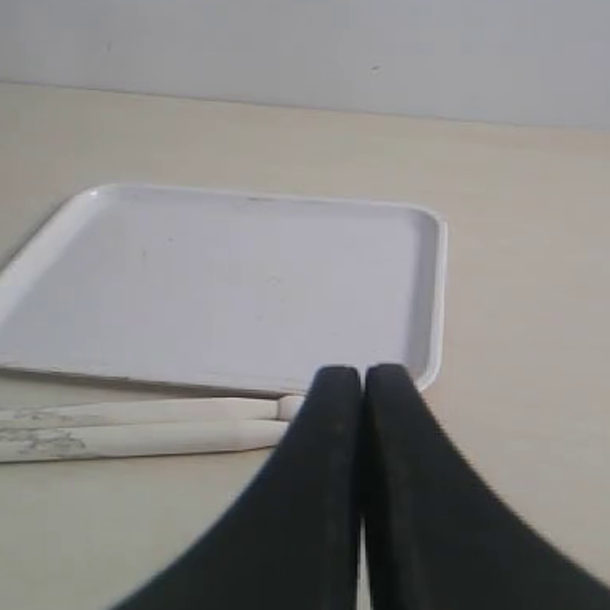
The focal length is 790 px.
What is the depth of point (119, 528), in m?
0.333
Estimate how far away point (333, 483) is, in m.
0.083
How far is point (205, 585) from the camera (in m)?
0.065
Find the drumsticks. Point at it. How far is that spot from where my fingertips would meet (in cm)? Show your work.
Where the fingertips would meet: pixel (365, 428), depth ≈ 12.0 cm
Drumsticks: pixel (52, 428), depth ≈ 37.7 cm
Forward = object depth - fingertip depth = 37.7 - 12.0 = 25.7 cm
Right of the fingertips ≈ -14.4 cm
Down from the fingertips ≈ 7.2 cm
Straight-line distance = √(forward² + right² + down²) = √(25.7² + (-14.4)² + 7.2²) = 30.3 cm
